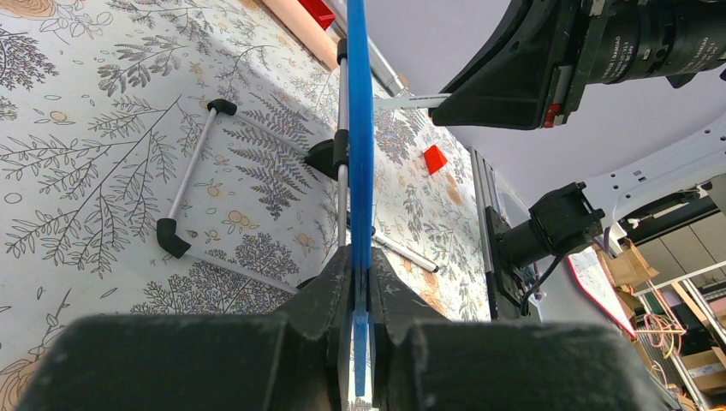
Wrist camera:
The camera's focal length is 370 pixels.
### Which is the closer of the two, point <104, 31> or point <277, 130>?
point <104, 31>

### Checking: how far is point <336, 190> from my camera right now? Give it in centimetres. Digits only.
37.4

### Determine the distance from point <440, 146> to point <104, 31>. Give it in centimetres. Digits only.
52.9

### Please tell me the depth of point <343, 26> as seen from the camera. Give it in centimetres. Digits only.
62.2

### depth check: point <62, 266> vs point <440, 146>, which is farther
point <440, 146>

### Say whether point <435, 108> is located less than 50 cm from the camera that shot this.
Yes.

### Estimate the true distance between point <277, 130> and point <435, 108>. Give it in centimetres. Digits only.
15.4

